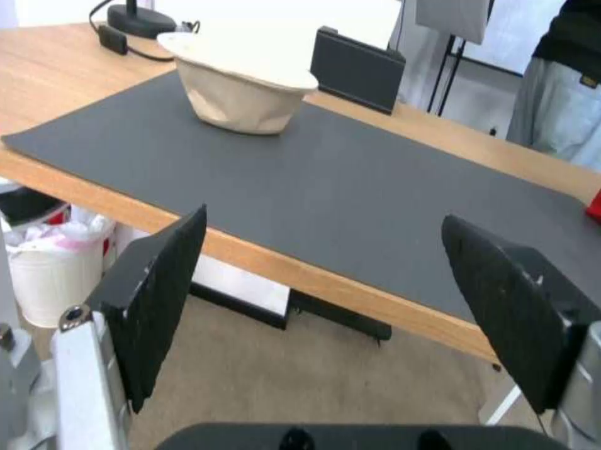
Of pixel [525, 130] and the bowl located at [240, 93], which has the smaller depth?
The bowl located at [240, 93], I think.

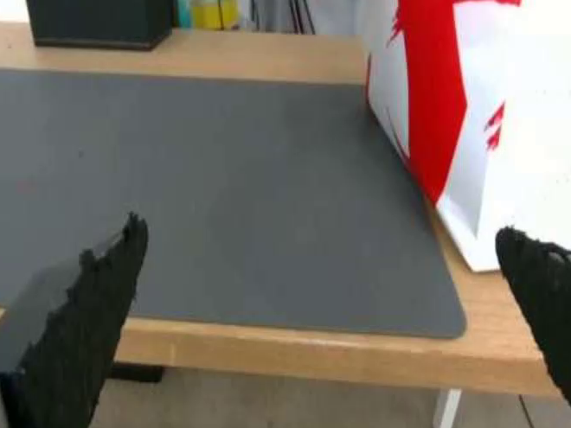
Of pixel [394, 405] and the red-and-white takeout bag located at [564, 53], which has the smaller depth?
The red-and-white takeout bag located at [564, 53], I think.

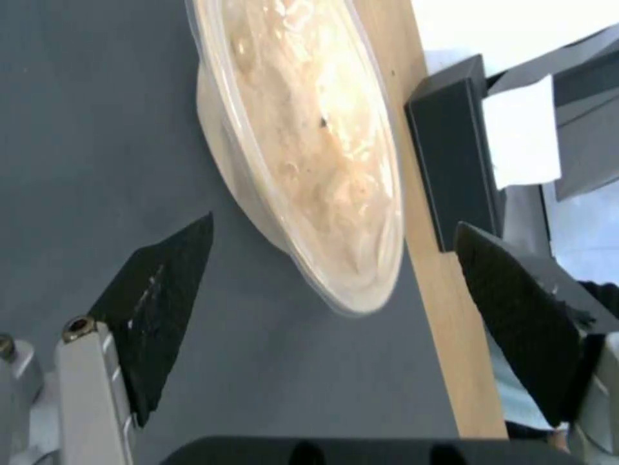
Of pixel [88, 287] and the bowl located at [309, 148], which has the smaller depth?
Pixel [88, 287], I think.

